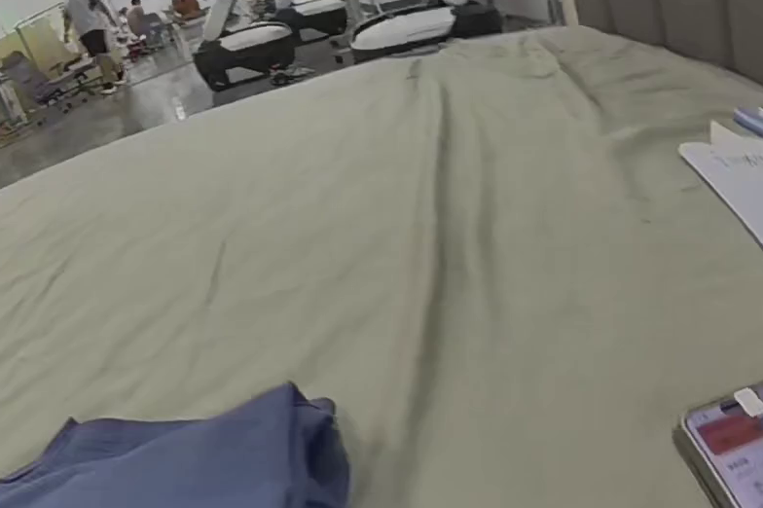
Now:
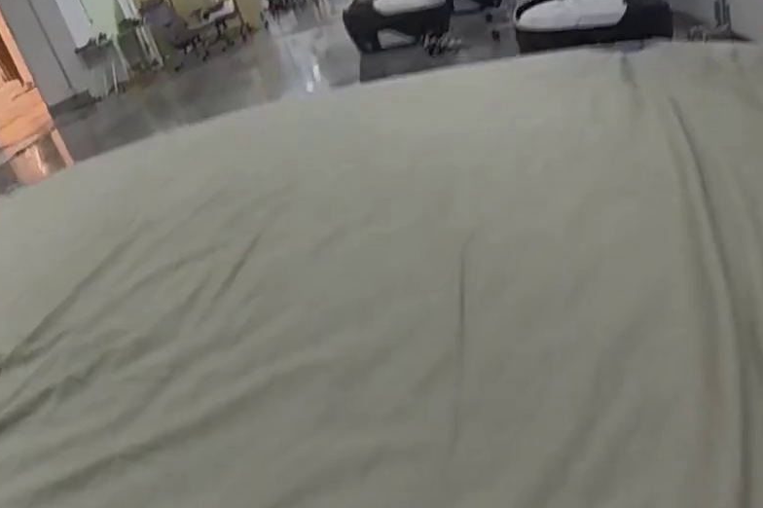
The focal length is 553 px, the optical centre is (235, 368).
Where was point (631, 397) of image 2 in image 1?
[338, 311]
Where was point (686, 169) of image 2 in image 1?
[435, 139]
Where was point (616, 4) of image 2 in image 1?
[444, 16]
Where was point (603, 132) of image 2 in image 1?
[371, 124]
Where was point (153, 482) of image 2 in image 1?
out of view
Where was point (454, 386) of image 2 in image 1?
[199, 330]
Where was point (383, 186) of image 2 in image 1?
[177, 198]
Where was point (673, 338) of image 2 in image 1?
[385, 264]
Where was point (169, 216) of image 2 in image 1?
[7, 250]
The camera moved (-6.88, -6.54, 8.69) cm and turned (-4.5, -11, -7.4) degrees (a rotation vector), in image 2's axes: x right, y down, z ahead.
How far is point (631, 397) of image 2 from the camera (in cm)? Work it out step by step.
Same point in image 1: (338, 311)
Lens distortion: too large to triangulate
Depth: about 24.2 cm
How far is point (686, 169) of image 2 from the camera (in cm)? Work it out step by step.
Same point in image 1: (435, 139)
Lens distortion: too large to triangulate
Depth: about 36.8 cm
